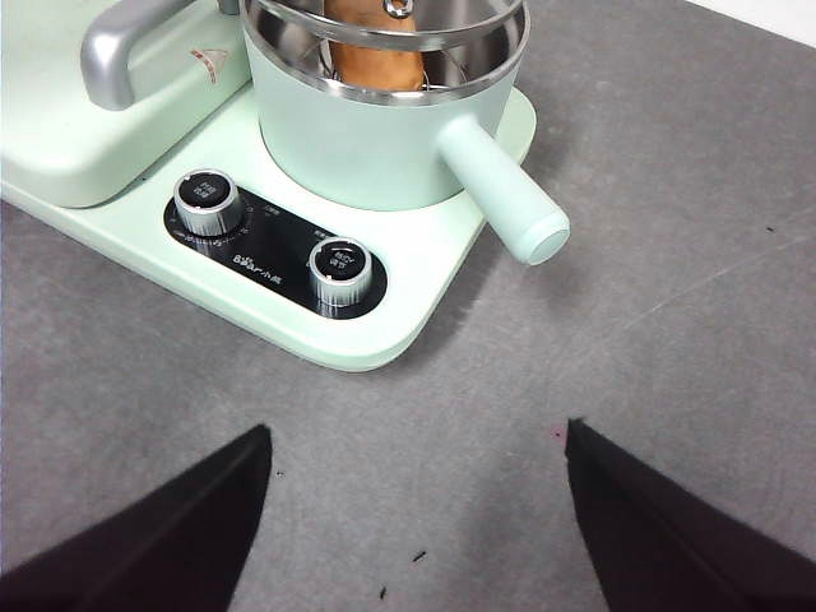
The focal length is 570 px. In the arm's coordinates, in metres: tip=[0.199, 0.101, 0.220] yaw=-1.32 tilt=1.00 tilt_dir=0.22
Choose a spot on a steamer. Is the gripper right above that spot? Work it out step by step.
Steamer: pixel (371, 140)
Where the gripper would land: (392, 603)
Offset right in the image ≈ -0.022 m
Offset up in the image ≈ 0.198 m
Image right, in the arm's axes = (cos(yaw), sin(yaw)) = (cos(-1.32), sin(-1.32)) = (0.248, -0.969)
Image up, in the arm's axes = (-sin(yaw), cos(yaw)) = (0.969, 0.248)
Move = offset right × image right + offset up × image up = -0.022 × (0.248, -0.969) + 0.198 × (0.969, 0.248) = (0.186, 0.070) m
Target = tip + move = (0.199, 0.101) + (0.186, 0.070) = (0.385, 0.171) m
Length of the move = √(0.186² + 0.070²) = 0.199 m
Lined up (within 0.02 m)? 0.199 ≥ 0.02, so no
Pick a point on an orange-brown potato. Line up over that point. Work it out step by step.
Orange-brown potato: pixel (374, 61)
Where the gripper would land: (392, 603)
Offset right in the image ≈ -0.022 m
Offset up in the image ≈ 0.240 m
Image right, in the arm's axes = (cos(yaw), sin(yaw)) = (cos(-1.32), sin(-1.32)) = (0.248, -0.969)
Image up, in the arm's axes = (-sin(yaw), cos(yaw)) = (0.969, 0.248)
Move = offset right × image right + offset up × image up = -0.022 × (0.248, -0.969) + 0.240 × (0.969, 0.248) = (0.227, 0.081) m
Target = tip + move = (0.199, 0.101) + (0.227, 0.081) = (0.426, 0.182) m
Length of the move = √(0.227² + 0.081²) = 0.241 m
Already lined up (within 0.02 m)? 0.241 ≥ 0.02, so no
